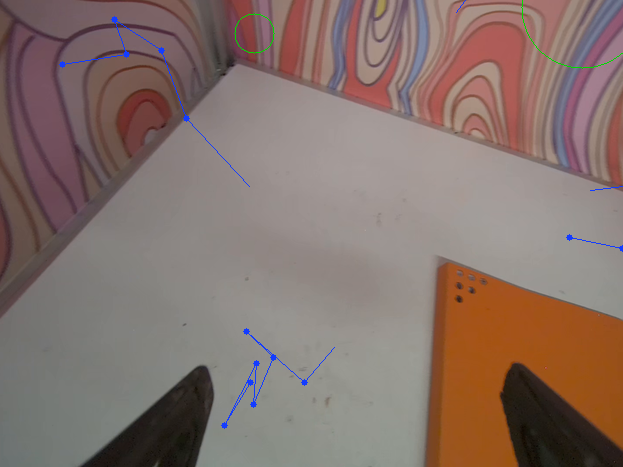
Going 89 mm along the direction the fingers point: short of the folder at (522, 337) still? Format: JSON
{"value": true}
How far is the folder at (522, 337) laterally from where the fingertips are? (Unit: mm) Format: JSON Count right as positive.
{"right_mm": 188}
